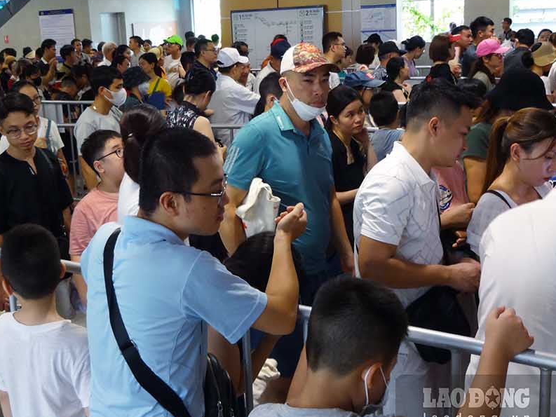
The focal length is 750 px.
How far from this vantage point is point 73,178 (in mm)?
8430

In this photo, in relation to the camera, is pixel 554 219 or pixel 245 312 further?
pixel 554 219

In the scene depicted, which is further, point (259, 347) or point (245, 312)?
point (259, 347)

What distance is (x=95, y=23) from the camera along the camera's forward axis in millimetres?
24057

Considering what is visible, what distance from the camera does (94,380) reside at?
2.08 meters

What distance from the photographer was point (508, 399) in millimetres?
2205

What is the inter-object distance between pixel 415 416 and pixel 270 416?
1.25m

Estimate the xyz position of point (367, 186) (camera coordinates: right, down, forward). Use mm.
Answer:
(328, -83, 2788)

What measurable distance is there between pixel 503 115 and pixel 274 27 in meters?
10.7

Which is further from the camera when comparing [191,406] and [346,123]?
[346,123]

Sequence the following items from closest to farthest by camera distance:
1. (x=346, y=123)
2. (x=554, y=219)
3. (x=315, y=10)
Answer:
(x=554, y=219)
(x=346, y=123)
(x=315, y=10)

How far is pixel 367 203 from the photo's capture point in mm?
2742

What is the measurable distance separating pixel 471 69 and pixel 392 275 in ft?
19.4

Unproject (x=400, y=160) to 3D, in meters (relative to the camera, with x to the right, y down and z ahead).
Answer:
(0.45, -0.18, 2.79)

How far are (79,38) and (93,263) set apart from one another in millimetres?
23611

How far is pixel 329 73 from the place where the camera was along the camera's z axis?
347 centimetres

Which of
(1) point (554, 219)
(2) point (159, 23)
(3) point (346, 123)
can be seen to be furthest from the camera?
(2) point (159, 23)

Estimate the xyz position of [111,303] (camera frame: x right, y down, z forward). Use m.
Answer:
(-0.43, 0.25, 1.93)

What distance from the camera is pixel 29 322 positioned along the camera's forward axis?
2.49 metres

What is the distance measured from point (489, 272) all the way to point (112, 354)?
116 cm

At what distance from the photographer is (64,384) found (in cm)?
244

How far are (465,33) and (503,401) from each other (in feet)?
35.7

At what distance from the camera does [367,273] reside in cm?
272
